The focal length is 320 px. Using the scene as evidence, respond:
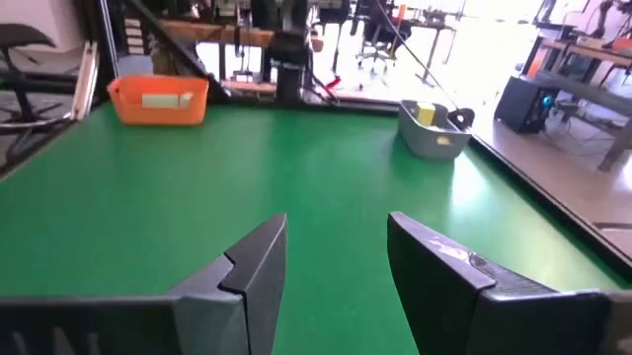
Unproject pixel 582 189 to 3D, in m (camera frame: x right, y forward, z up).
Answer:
(1.755, 2.039, -0.103)

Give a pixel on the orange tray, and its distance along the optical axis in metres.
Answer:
[158, 99], 0.553 metres

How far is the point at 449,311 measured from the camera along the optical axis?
69 mm

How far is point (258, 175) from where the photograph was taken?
46.2 centimetres

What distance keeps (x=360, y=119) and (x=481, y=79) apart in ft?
10.70

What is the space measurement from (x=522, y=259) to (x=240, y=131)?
465 millimetres

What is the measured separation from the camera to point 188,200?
391mm

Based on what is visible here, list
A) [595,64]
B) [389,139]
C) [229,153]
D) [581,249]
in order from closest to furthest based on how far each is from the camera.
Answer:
1. [581,249]
2. [229,153]
3. [389,139]
4. [595,64]

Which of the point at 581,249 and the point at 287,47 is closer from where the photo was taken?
the point at 581,249

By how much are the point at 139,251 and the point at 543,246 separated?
0.46 metres

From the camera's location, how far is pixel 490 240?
384mm

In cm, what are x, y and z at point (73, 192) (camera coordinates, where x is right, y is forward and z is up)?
(-28.4, 37.7, -2.3)

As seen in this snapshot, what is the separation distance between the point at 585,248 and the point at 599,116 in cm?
344.2

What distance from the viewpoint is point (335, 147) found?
56.8cm

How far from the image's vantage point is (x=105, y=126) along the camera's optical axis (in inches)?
20.93

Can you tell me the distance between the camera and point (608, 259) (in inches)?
14.68

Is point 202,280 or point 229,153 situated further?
point 229,153

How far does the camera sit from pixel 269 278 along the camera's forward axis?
0.245ft
